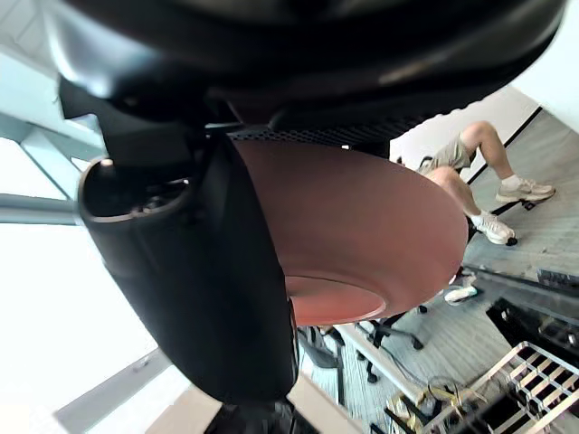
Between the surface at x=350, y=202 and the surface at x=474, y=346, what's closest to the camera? The surface at x=350, y=202.
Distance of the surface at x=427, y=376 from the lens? ~119 cm.
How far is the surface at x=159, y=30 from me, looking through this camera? ~4 cm.
